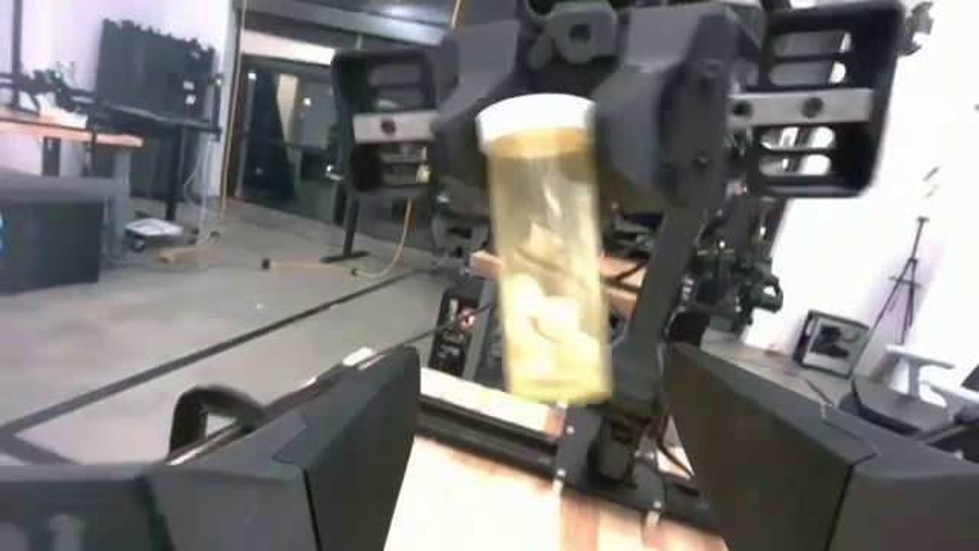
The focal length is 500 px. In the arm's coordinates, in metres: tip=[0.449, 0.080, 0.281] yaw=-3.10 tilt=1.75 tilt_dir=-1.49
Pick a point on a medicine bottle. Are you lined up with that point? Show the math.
Medicine bottle: pixel (546, 247)
Spot straight below the gripper: (540, 366)
Error right in the image ≈ -0.005 m
Error up in the image ≈ -0.001 m
Image right, in the arm's axes = (cos(yaw), sin(yaw)) = (cos(-3.10), sin(-3.10)) = (-0.999, -0.042)
Image up, in the arm's axes = (-sin(yaw), cos(yaw)) = (0.042, -0.999)
Move = error right · image right + error up · image up = -0.005 · (-0.999, -0.042) + (-0.001) · (0.042, -0.999) = (0.005, 0.001) m
Goal = tip + move = (0.449, 0.080) + (0.005, 0.001) = (0.454, 0.081) m
Length of the move = √(0.005² + 0.001²) = 0.005 m
Lined up (within 0.02 m)? 0.005 < 0.02, so yes
